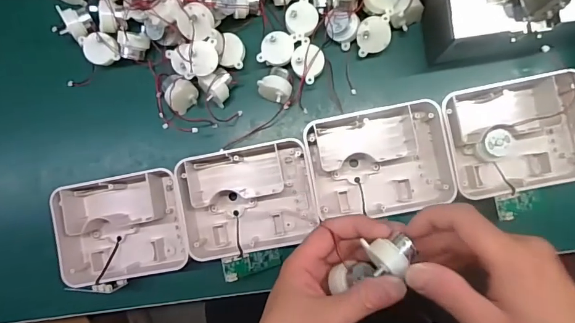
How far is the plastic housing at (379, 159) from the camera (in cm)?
39.3
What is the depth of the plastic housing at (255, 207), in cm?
40.3
